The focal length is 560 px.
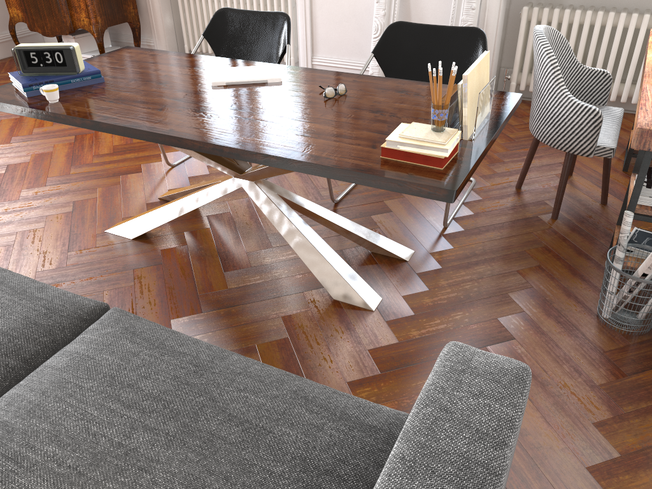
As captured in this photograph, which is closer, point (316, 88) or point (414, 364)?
point (414, 364)

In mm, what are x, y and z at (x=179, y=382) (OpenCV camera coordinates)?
(-398, 342, 1531)

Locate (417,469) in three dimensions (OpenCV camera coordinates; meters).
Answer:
(0.16, 0.37, 0.99)

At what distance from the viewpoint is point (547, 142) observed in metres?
2.84

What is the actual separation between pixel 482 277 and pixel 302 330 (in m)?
0.88

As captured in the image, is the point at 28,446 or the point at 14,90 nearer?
the point at 28,446

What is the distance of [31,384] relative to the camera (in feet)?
5.13

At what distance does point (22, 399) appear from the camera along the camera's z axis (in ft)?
4.95

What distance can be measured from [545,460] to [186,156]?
2866 mm

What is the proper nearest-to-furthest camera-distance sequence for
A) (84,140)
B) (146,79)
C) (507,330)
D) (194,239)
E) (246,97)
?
(507,330)
(246,97)
(146,79)
(194,239)
(84,140)

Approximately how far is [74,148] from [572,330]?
11.1 ft

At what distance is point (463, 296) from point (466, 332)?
0.24m

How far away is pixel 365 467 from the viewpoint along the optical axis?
1317 mm

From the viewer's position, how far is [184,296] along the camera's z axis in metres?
2.50

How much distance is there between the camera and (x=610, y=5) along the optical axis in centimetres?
415

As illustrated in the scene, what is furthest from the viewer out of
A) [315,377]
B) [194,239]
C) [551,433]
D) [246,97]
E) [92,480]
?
[194,239]

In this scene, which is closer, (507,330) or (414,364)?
(414,364)

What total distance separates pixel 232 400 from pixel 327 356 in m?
0.73

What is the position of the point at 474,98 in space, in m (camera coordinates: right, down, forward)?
(0.52, -0.56, 1.98)

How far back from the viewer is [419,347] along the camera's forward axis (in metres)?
2.20

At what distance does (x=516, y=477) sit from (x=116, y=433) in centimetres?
116

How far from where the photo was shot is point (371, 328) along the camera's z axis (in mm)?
2296

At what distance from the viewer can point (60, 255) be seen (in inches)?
110
